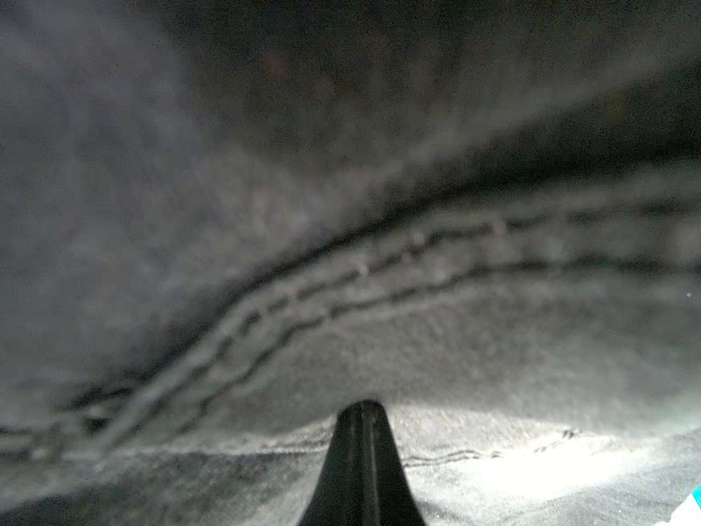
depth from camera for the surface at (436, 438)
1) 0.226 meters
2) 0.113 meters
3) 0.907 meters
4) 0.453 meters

2)

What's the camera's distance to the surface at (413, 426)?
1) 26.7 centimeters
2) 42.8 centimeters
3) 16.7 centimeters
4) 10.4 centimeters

4)

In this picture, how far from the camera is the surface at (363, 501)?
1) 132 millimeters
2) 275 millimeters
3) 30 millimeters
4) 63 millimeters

4)

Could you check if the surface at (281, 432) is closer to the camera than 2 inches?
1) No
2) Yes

1)

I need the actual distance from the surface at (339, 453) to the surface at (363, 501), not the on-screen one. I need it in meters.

0.013 meters

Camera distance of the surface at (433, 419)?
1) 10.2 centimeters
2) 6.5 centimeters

1)

